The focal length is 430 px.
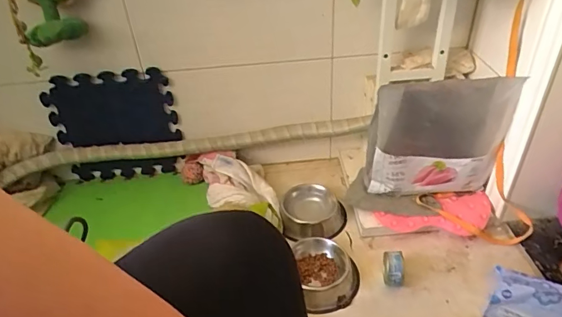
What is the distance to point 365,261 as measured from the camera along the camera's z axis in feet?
3.086

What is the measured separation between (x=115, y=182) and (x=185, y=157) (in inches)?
8.34

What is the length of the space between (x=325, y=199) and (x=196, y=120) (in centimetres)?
47.7

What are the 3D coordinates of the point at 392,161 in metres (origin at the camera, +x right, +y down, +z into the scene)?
(0.245, 0.005, 0.943)

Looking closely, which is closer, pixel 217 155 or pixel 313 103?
pixel 217 155

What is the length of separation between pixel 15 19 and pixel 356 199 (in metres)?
0.807

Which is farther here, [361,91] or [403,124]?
[361,91]

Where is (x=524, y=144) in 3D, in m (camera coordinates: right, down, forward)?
(0.495, -0.028, 0.874)

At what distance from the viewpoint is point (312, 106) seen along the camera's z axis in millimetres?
1268

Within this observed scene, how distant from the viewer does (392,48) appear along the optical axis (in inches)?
40.27

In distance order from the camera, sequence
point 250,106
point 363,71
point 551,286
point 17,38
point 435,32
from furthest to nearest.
point 250,106 > point 363,71 > point 435,32 > point 17,38 > point 551,286

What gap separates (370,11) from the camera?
95.0 cm

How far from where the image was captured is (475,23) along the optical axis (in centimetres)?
100.1

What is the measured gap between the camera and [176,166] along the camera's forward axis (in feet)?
3.818

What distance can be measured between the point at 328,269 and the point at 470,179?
395 mm

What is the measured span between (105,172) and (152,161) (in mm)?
136

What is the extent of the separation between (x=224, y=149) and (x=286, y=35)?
336 millimetres

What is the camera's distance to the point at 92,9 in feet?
3.120

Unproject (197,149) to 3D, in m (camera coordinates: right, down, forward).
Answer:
(-0.217, -0.024, 1.128)

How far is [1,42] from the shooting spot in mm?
885

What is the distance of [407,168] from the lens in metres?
0.962

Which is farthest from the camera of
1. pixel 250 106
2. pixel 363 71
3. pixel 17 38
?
pixel 250 106

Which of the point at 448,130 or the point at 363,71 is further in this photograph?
the point at 363,71
